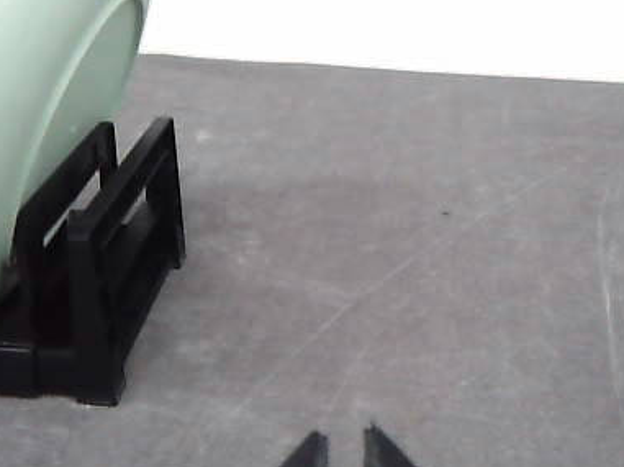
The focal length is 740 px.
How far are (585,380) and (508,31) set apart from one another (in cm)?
44.8

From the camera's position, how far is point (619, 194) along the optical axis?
1.589ft

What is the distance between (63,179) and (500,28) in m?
0.501

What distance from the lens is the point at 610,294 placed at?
379 mm

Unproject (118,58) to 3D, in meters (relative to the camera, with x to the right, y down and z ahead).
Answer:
(-0.080, -0.073, 0.318)

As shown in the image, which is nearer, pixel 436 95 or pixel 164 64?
pixel 436 95

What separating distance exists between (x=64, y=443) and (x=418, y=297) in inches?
7.06

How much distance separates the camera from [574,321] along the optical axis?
0.358 m

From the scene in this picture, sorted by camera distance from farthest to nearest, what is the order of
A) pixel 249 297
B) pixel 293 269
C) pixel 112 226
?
pixel 293 269, pixel 249 297, pixel 112 226

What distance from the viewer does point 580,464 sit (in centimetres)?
27.5

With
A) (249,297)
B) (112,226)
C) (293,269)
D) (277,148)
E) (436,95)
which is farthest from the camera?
(436,95)

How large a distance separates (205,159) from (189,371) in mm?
222

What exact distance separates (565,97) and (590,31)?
0.075 meters

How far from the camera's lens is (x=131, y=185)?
30.5 cm

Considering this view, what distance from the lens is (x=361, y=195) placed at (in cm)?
47.3

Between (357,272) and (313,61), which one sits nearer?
(357,272)

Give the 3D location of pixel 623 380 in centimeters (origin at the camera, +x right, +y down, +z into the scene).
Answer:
(13.7, 6.5, 31.9)

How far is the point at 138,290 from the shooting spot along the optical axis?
339 mm

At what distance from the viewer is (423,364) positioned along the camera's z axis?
32.5cm

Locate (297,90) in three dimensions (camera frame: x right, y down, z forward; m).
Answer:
(-0.012, -0.121, 0.640)

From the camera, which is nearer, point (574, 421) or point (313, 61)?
point (574, 421)

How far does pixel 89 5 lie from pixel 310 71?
1.491 ft

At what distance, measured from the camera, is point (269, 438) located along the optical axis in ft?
0.933
